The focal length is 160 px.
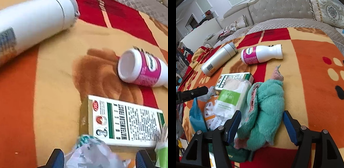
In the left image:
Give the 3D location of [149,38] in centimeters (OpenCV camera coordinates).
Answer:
(15.4, -11.7, 35.7)

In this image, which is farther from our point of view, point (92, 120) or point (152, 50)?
point (152, 50)

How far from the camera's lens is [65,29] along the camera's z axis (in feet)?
0.857

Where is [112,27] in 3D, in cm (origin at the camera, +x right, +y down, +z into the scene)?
(5.7, -12.1, 32.1)

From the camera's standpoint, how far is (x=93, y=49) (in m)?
0.254

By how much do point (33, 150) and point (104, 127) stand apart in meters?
0.073

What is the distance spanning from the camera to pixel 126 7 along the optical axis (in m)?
0.427

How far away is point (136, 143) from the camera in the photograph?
5.84 inches

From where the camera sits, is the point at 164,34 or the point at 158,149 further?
the point at 164,34

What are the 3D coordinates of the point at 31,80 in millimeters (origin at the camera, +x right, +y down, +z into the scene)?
(-63, -6, 185)

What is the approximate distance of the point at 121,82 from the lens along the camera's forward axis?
0.754ft

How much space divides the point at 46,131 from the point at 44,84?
0.189 ft

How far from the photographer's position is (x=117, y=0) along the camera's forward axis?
870mm

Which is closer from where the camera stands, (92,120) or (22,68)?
(92,120)

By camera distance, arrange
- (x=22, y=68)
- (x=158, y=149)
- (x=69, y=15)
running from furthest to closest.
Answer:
(x=69, y=15) → (x=22, y=68) → (x=158, y=149)

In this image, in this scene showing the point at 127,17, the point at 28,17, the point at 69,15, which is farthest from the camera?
the point at 127,17

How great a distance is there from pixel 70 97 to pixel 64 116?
0.027 meters

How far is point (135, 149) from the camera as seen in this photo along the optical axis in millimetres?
154

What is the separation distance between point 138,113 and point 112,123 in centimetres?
4.0

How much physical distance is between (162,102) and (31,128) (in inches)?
8.03

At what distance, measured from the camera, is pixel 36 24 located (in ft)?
0.580

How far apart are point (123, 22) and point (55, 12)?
0.697 feet

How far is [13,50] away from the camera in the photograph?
0.538 ft
